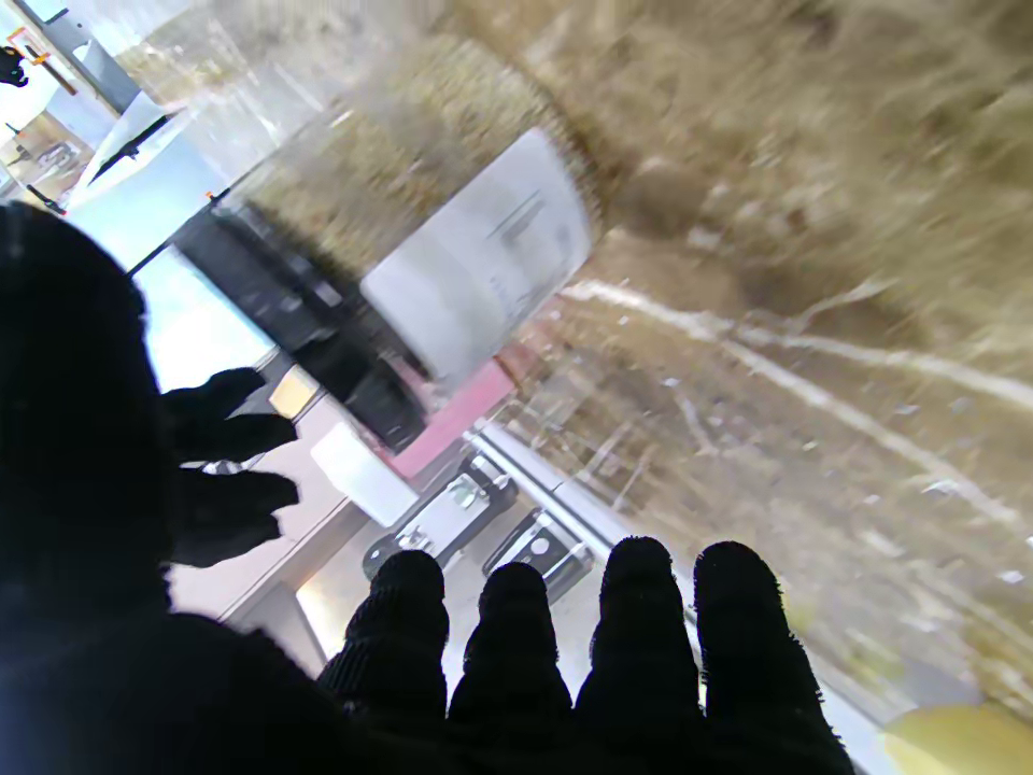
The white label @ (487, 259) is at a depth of 14 cm.
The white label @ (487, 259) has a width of 4 cm.
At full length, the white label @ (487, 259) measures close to 6 cm.
